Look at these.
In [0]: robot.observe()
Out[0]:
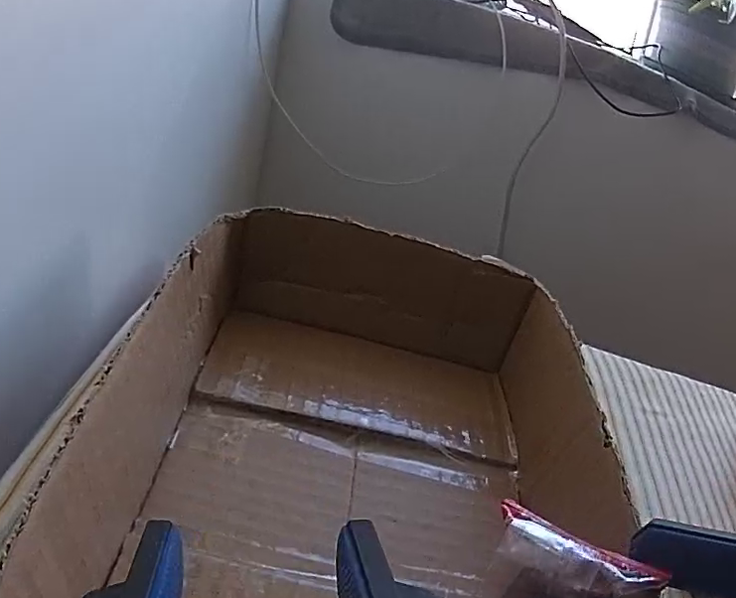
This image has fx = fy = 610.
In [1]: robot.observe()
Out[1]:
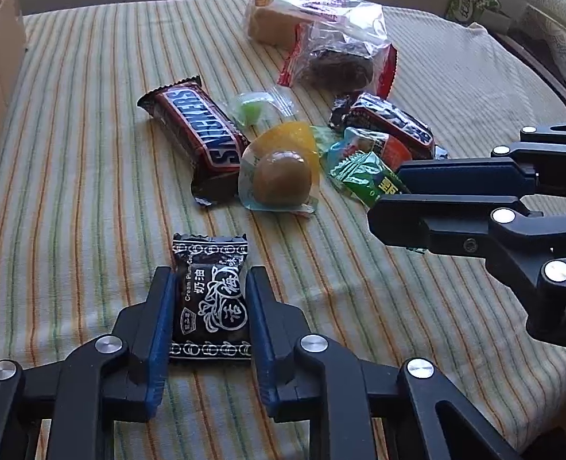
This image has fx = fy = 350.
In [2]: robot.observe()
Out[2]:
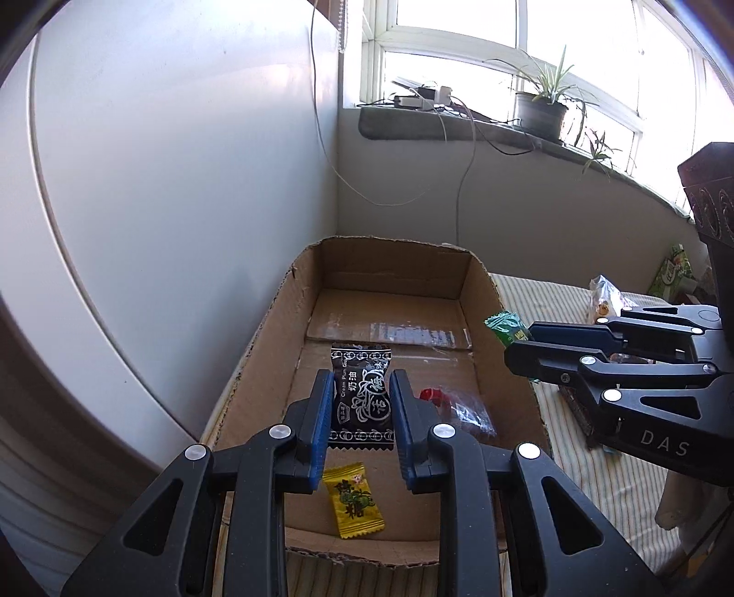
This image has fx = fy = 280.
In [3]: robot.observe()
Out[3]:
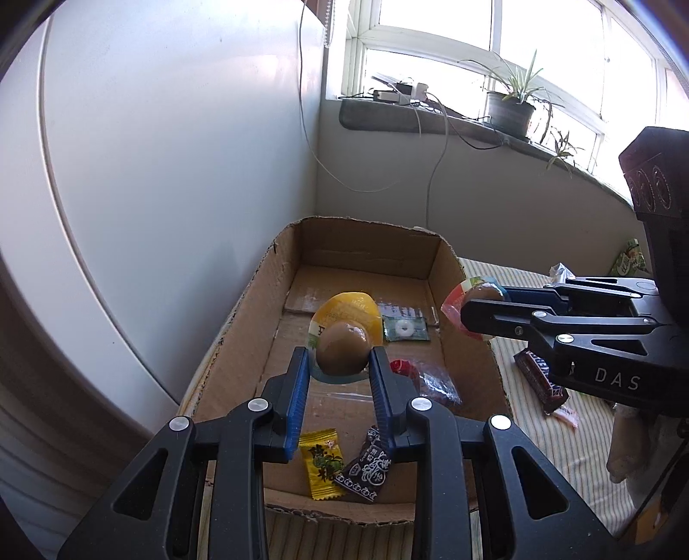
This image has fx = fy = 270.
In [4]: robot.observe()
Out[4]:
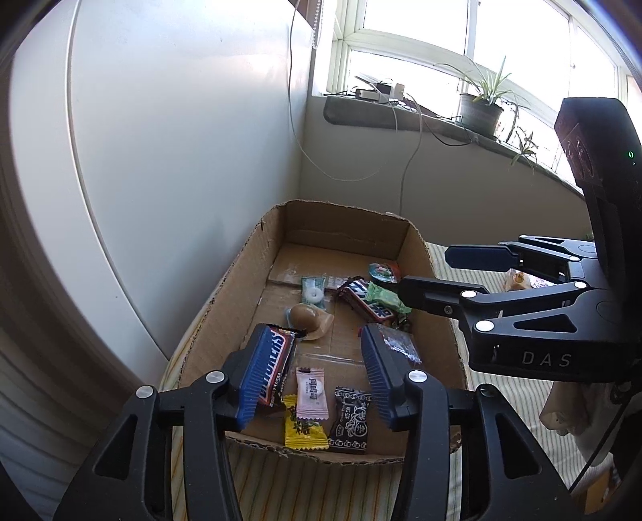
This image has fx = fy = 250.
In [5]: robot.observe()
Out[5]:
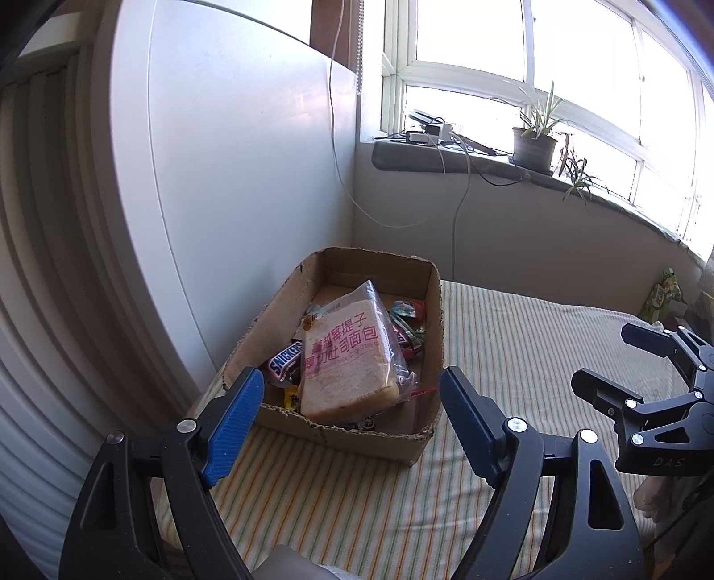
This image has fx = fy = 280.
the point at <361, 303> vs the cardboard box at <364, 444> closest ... the cardboard box at <364, 444>
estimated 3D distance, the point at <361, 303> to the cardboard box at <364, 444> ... 12.0 cm
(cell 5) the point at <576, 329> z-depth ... 34.0 cm
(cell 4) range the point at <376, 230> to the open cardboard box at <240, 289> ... 18.4 cm
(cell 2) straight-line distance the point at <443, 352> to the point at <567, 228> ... 65.2 cm
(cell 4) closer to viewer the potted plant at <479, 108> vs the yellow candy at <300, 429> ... the yellow candy
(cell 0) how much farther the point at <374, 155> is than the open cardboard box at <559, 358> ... 43.4 cm
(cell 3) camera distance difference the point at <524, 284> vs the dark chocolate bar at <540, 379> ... 13.6 cm
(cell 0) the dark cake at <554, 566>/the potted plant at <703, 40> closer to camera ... the dark cake
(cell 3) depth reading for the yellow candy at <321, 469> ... 13.4 cm
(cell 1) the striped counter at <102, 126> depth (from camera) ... 16.5 cm
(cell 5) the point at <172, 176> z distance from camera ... 17.9 cm
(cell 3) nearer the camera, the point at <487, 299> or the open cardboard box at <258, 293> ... the point at <487, 299>
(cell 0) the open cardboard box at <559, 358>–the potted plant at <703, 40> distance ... 61.3 cm
